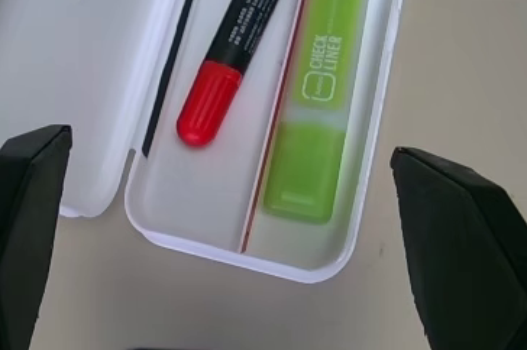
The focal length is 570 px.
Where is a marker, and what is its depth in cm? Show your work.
Location: (248, 3)
Edges: (231, 5), (266, 22)
Apparent size = sqrt((266 - 231)^2 + (22 - 5)^2) = 39 px
Actual size: about 1.6 cm
Depth = focal length * actual size / apparent size = 570 * 1.6 / 39 = 23.4 cm
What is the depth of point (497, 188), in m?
0.094
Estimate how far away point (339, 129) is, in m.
0.214
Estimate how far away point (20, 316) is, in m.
0.090
